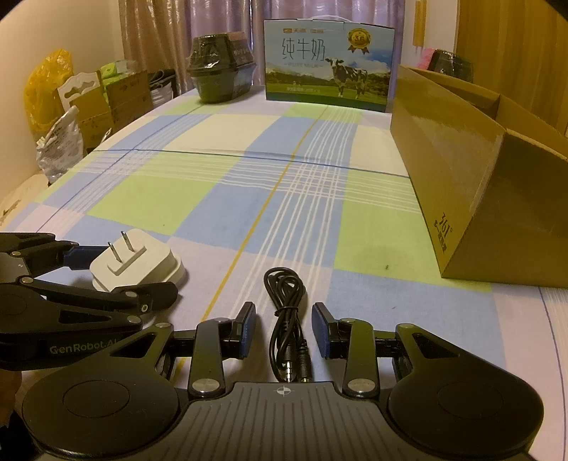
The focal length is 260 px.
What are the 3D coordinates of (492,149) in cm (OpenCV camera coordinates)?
(12.8, -5.9, 11.7)

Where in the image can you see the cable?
(287, 319)

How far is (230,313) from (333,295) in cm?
7.2

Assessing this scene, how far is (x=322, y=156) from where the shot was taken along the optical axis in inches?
13.46

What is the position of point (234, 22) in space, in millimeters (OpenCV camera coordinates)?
(-275, -1270, 1094)

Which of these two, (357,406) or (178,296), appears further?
(178,296)

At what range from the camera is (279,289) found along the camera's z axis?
0.16 metres

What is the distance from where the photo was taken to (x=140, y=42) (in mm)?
1257

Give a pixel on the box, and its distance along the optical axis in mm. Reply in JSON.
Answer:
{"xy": [472, 170], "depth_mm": 145}

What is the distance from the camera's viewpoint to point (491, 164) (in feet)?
0.40

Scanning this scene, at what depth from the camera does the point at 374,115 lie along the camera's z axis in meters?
0.48

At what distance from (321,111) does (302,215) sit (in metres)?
0.34

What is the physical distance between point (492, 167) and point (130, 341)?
201 mm

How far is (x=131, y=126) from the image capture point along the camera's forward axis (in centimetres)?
48.7

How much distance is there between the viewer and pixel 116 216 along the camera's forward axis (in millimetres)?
256

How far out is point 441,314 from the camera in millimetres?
167

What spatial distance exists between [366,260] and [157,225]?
198 millimetres

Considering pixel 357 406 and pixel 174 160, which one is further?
pixel 174 160

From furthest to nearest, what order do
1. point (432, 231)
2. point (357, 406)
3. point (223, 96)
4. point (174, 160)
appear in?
point (223, 96) → point (174, 160) → point (432, 231) → point (357, 406)

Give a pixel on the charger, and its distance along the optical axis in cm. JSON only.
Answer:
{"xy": [137, 261], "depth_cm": 16.8}
